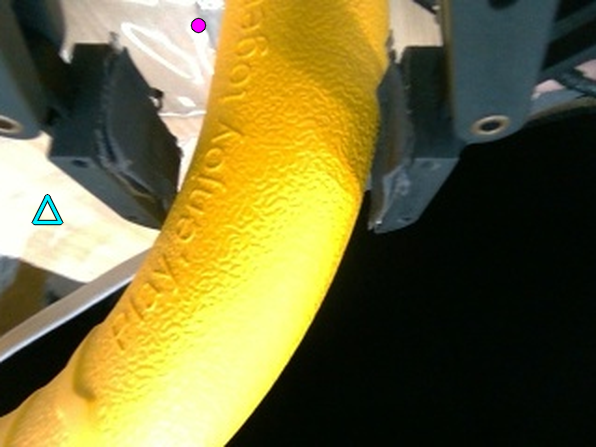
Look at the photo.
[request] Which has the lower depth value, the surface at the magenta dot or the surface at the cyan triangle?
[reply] surface at the magenta dot
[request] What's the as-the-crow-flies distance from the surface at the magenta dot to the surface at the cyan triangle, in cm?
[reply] 25.4
